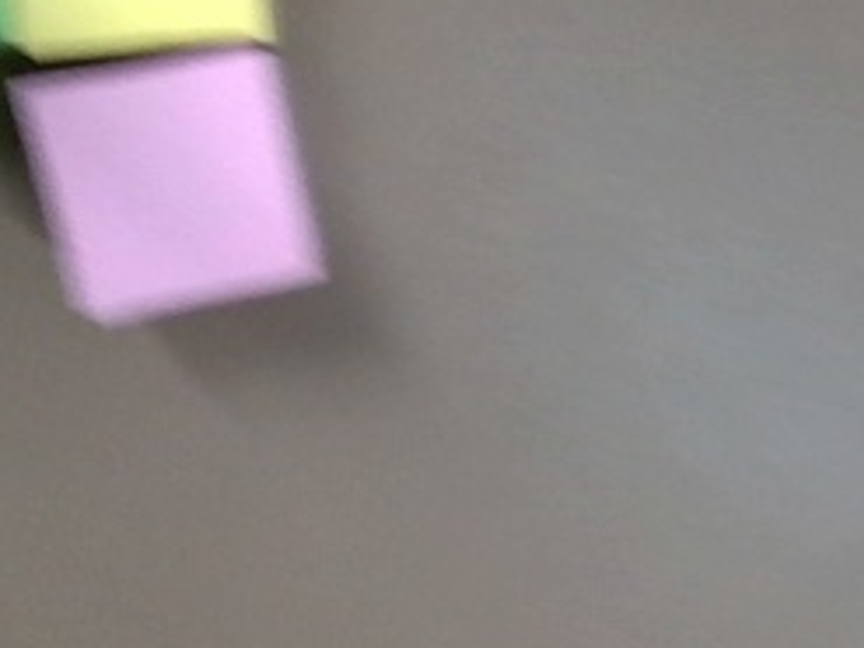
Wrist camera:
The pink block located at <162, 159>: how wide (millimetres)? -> 65 millimetres
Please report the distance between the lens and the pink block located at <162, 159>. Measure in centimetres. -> 34.2 centimetres
